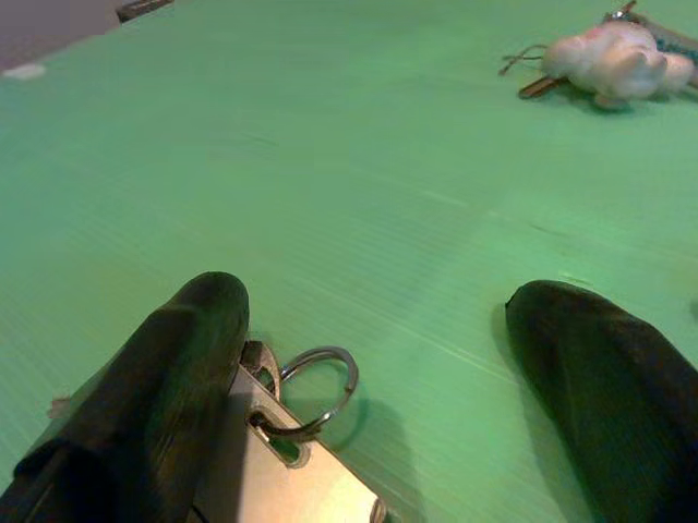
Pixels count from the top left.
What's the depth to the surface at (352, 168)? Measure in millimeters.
172 mm.

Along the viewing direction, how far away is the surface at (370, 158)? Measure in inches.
6.9 in.

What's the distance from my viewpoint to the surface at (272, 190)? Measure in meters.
0.169 m.

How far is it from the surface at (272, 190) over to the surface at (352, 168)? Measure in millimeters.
32 mm.

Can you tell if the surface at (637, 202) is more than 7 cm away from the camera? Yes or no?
Yes.

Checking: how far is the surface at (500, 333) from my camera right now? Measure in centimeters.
11.2 cm.

